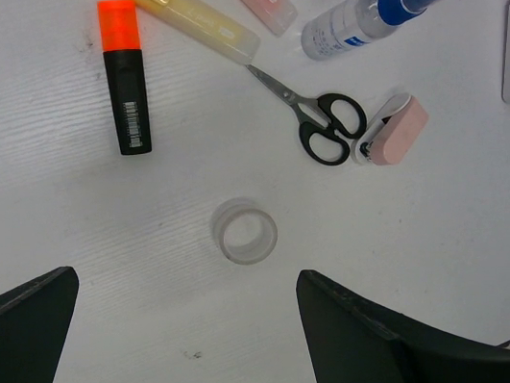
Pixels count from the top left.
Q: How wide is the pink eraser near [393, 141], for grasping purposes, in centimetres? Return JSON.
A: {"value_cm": 2.6}
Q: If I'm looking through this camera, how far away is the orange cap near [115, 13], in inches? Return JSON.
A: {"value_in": 10.0}
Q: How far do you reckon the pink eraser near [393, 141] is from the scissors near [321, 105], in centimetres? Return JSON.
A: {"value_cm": 6.4}
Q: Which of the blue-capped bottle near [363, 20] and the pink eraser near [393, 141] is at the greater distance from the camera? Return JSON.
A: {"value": "pink eraser"}
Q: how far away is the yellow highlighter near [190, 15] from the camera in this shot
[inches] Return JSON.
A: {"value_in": 10.5}
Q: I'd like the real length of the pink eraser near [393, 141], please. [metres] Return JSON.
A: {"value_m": 0.061}
